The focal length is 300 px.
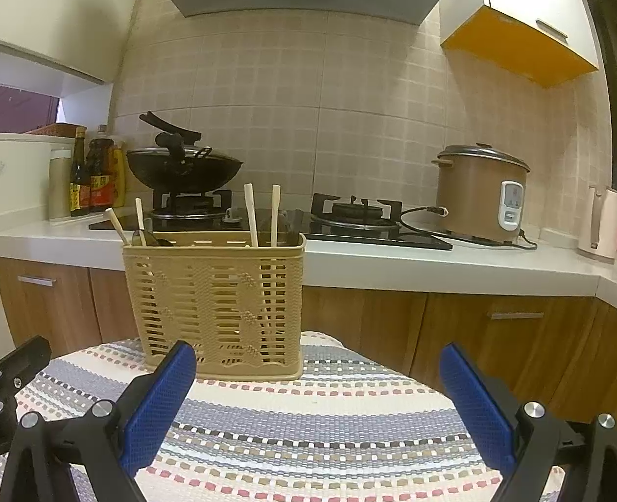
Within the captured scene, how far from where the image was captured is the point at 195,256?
10.24 inches

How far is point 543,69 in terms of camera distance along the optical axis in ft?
2.44

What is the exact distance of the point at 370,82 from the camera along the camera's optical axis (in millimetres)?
909

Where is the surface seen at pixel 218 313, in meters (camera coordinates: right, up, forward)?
(-0.087, -0.060, 0.278)

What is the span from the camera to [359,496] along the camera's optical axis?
0.16 meters

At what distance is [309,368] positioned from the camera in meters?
0.33

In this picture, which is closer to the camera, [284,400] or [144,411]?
[144,411]

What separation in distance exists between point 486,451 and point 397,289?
1.256 ft

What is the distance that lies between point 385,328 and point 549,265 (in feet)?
1.24

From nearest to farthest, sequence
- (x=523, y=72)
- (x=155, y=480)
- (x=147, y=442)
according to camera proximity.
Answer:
(x=147, y=442), (x=155, y=480), (x=523, y=72)

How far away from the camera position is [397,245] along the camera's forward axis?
512 millimetres

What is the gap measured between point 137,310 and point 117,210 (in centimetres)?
76.6

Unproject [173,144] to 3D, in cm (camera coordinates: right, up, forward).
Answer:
(-20.8, 16.4, 40.9)

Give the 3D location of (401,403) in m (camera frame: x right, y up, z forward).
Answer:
(0.092, -0.150, 0.262)

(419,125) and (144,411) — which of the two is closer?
(144,411)

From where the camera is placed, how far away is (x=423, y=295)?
45.7 cm

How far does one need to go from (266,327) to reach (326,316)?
0.19 metres

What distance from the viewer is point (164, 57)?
34.60 inches

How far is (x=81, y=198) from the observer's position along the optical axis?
71.2 centimetres

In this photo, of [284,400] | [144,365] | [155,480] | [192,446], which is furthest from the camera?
[144,365]

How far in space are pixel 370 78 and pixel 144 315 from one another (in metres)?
0.99

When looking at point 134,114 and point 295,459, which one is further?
point 134,114

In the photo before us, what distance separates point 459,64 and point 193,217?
106.3 cm
